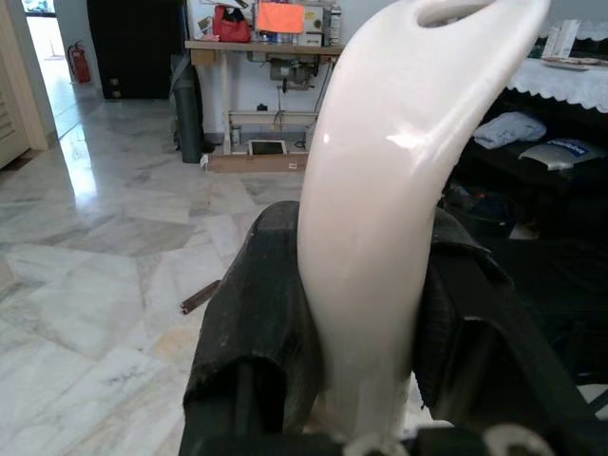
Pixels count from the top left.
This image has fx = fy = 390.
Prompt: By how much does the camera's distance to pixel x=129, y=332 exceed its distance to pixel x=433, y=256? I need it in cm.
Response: 105.5 cm

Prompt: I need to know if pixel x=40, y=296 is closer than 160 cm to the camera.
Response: yes

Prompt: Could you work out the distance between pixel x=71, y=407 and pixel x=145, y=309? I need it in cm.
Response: 34.6 cm

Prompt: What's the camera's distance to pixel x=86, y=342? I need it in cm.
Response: 108.1 cm

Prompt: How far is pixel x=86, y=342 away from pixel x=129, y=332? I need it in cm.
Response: 11.1 cm

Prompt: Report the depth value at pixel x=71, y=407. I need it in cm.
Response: 91.6 cm

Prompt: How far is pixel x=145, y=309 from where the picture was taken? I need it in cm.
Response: 121.4 cm

